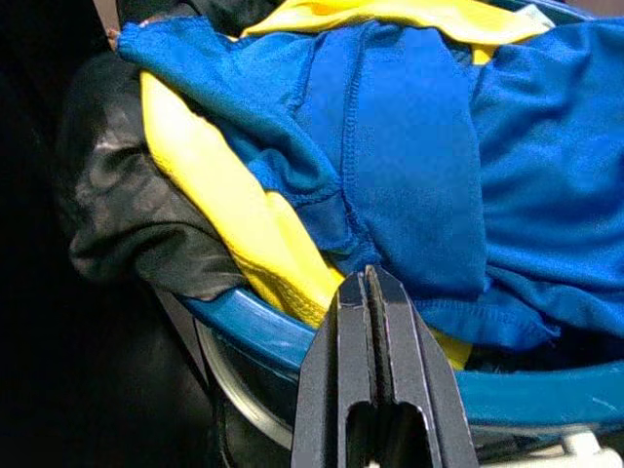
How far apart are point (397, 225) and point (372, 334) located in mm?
87

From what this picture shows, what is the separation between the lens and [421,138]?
16.9 centimetres

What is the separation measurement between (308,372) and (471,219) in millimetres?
114

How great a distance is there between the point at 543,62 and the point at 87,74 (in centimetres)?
21.4

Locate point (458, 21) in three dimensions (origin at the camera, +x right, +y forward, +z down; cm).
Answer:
(9.0, 23.4, -12.9)

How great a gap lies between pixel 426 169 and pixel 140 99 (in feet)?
0.38

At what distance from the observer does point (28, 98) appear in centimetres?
21.8

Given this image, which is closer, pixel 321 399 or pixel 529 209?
pixel 321 399

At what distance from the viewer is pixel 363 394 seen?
6.7cm

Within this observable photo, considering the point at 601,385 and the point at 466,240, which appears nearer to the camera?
the point at 601,385

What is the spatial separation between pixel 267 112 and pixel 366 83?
58mm

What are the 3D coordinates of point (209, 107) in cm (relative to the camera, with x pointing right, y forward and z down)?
(-4.0, 15.1, -4.9)

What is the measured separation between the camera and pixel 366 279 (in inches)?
4.16

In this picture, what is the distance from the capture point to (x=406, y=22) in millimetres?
219

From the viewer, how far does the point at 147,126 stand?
133mm

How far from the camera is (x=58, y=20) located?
0.24 meters

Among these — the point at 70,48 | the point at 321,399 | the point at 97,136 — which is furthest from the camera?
the point at 70,48

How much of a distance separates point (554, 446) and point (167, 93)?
0.17 m

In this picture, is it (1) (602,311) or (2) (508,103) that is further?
(2) (508,103)

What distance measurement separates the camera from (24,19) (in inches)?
8.63

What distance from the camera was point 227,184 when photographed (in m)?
0.13

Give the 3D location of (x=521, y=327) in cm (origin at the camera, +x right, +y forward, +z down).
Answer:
(8.5, 15.7, 3.8)

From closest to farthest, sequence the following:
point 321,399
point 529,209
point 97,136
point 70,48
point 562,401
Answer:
point 321,399, point 562,401, point 97,136, point 529,209, point 70,48
